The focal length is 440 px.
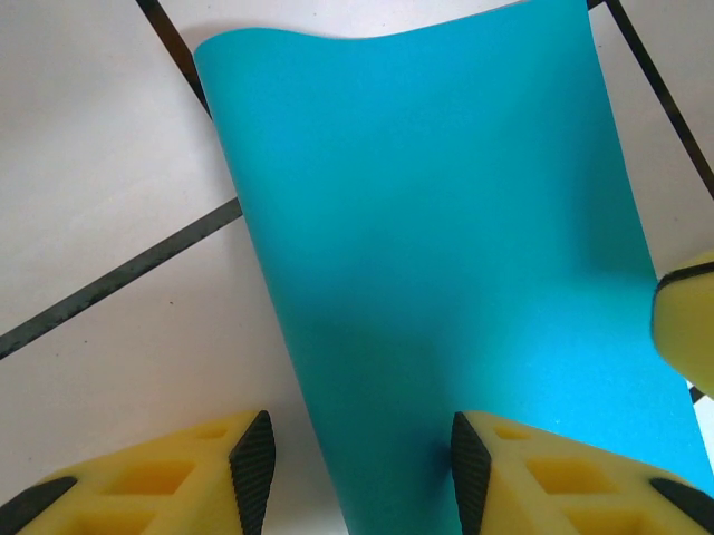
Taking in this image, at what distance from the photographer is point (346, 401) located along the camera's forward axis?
9.0cm

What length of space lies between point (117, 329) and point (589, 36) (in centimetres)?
13.0

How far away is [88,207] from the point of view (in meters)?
0.089

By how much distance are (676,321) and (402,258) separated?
0.175 ft

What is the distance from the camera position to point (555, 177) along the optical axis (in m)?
0.105

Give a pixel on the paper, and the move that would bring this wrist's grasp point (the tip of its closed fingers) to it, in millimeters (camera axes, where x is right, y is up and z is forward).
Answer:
(446, 223), offset (19, 45, 5)

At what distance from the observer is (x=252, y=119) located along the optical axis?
91 millimetres

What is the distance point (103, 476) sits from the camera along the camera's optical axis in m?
0.063

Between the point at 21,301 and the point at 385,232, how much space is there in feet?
0.245

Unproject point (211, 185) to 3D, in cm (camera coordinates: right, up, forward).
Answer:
(-3.1, 1.8, 9.4)

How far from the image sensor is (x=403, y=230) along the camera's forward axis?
96 mm

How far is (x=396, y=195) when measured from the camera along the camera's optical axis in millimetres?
96

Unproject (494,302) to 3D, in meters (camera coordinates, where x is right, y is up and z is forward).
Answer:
(0.032, -0.007, 0.101)

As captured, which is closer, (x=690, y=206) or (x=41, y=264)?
(x=41, y=264)

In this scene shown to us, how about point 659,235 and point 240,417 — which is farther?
point 659,235

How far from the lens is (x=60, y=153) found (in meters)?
0.089
